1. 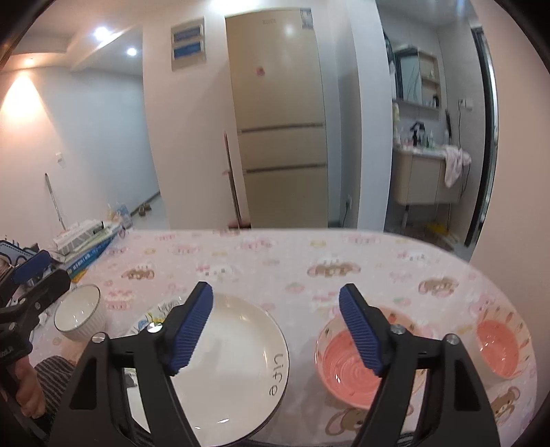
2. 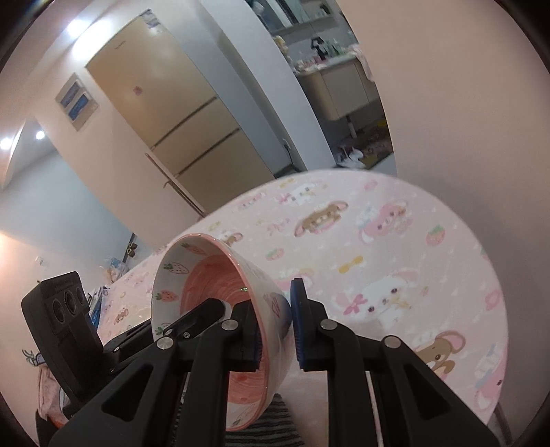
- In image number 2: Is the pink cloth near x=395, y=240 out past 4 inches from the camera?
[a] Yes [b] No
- a
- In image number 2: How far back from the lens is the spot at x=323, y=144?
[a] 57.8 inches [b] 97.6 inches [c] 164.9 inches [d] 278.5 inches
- a
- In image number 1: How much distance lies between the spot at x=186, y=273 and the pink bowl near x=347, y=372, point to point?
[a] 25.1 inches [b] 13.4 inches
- b
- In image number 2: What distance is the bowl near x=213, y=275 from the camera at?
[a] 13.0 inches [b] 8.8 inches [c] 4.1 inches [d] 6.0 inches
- d
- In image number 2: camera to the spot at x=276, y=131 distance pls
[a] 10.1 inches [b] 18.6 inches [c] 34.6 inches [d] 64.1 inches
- d
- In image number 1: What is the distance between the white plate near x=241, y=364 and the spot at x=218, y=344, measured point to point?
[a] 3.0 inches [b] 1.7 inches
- b
